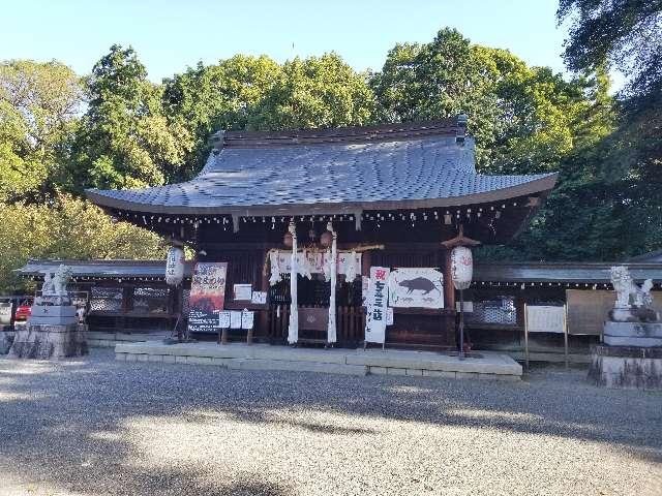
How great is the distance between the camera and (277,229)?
11.0 m

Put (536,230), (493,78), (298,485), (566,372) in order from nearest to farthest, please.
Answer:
(298,485)
(566,372)
(536,230)
(493,78)

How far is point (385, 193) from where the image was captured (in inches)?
396

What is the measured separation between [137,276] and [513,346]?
10.1 m

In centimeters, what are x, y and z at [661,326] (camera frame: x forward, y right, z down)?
(797, 569, 134)

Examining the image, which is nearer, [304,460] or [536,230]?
[304,460]

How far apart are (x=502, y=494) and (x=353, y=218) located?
7.01 metres

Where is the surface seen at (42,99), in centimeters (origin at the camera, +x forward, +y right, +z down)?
(2967, -1847, -952)

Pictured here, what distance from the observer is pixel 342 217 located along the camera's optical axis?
32.4 feet

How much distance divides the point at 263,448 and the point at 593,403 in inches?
197

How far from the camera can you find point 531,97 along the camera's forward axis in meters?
26.5

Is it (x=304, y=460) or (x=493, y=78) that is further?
(x=493, y=78)

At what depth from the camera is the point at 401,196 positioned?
31.2 ft

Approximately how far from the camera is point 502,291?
11102mm

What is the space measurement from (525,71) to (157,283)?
1044 inches

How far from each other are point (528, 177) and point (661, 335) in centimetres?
360

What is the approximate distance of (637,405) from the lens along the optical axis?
21.7 ft

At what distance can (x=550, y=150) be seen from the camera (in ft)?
70.1

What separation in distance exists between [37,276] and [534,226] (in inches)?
734

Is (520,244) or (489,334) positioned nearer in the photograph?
(489,334)

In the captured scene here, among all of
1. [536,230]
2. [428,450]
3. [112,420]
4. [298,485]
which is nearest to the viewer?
[298,485]

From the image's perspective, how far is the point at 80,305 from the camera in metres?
13.6

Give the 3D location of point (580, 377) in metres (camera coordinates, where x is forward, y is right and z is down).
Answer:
(9.11, 4.92, 2.56)
